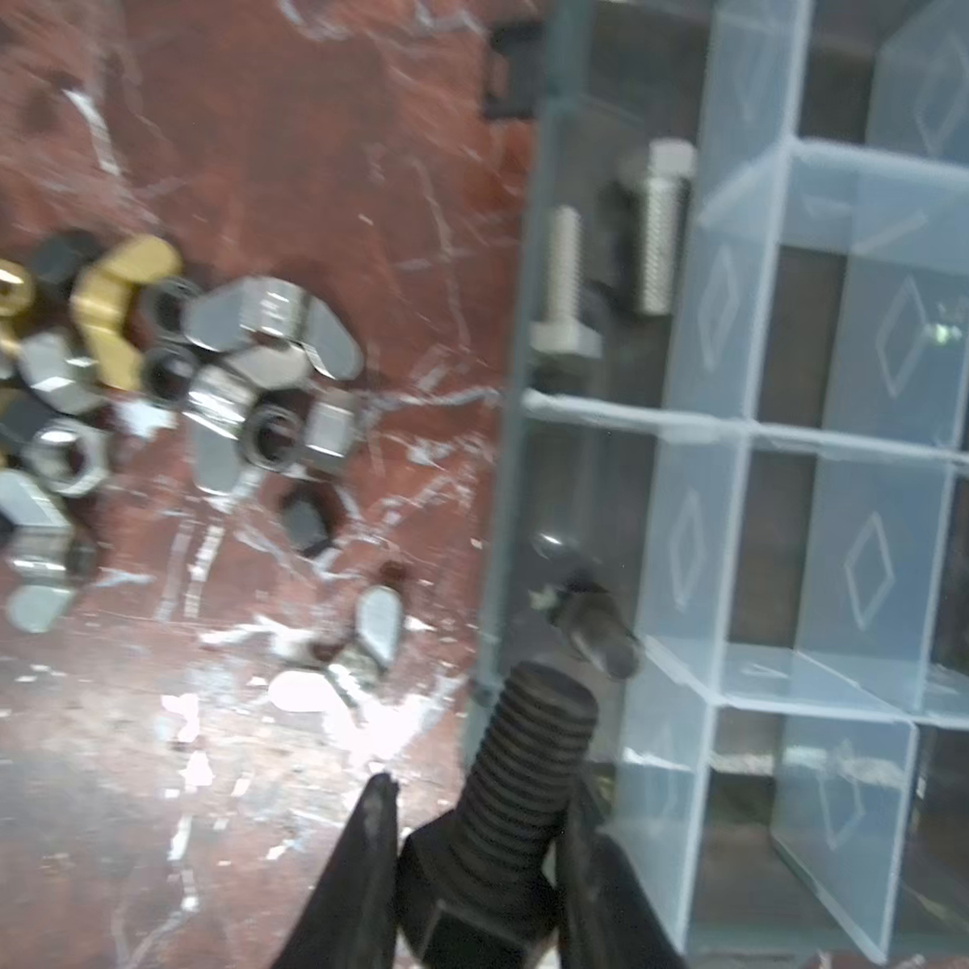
**How wide do my fingers need to spread to hold the silver nut at 66,452? I need it in meters. Return JSON.**
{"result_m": 0.025}

**For the log: distance between the silver nut at 66,452 and the dark bolt at 476,893? I need it in meters. Return JSON.**
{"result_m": 0.188}

**Which one is more in the foreground, the dark bolt at 476,893 or the silver bolt at 659,169? Return JSON.**
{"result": "dark bolt"}

**What's the distance from my viewpoint to the silver nut at 66,452? I need it in meters. Return JSON.**
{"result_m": 0.186}

